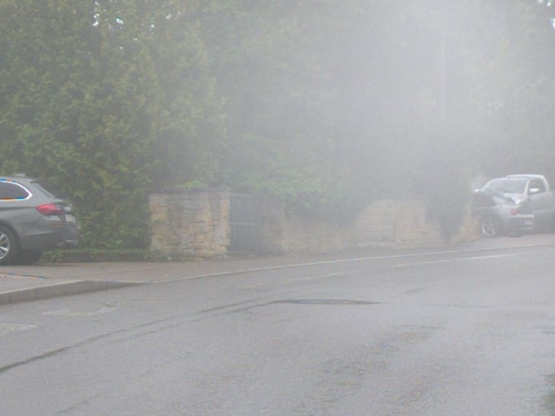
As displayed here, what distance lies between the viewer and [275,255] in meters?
48.0

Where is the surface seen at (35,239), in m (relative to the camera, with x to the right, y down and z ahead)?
(-3.88, 0.50, 41.81)

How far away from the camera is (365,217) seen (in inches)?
2149

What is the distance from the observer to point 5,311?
27804mm

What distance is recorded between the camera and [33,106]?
4798 cm

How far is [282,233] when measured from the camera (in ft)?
168

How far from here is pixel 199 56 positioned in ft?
157

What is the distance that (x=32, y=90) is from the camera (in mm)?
48382

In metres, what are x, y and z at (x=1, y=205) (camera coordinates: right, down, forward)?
(-4.43, -0.03, 41.88)

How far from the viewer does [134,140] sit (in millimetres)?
47694

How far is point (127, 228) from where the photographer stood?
1875 inches

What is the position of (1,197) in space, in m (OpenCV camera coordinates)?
(-4.45, -0.17, 41.96)
